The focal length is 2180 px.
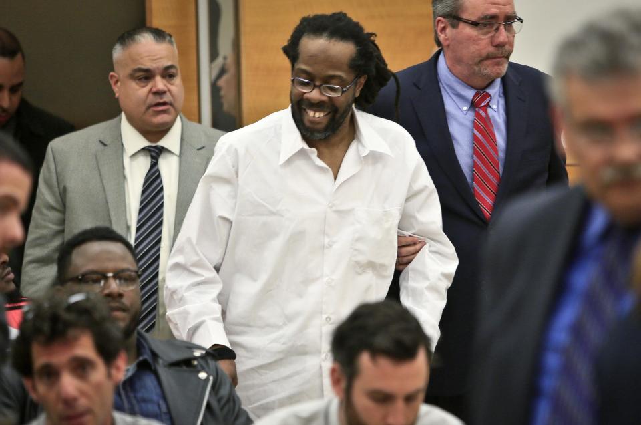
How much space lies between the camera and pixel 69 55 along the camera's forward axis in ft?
32.4

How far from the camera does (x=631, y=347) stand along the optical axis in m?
2.67

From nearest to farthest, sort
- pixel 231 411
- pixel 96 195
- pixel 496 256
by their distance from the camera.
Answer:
1. pixel 496 256
2. pixel 231 411
3. pixel 96 195

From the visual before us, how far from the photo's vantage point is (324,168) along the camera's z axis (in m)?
6.04

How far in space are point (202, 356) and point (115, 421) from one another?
91 centimetres

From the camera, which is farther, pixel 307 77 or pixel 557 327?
pixel 307 77

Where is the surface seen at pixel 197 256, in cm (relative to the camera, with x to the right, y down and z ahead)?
(-33, 12, 595)

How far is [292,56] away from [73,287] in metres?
0.96

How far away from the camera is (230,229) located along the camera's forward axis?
19.8ft

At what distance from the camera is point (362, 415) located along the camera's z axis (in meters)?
4.57

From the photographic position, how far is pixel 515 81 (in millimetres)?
7148

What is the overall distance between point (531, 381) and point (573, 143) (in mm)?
349

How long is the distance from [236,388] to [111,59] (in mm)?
4194

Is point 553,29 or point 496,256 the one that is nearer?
point 496,256

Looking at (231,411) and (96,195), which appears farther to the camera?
(96,195)

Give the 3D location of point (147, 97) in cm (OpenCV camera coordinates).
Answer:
(-56, -37, 710)

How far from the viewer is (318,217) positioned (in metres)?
5.95

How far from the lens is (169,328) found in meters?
6.66

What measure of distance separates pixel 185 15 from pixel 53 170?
2.56 metres

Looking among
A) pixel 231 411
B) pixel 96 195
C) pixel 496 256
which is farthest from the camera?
pixel 96 195

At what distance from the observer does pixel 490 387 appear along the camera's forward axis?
3.04m

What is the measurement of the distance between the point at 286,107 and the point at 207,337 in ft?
12.4

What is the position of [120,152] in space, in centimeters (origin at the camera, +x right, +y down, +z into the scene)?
(-64, -19, 696)
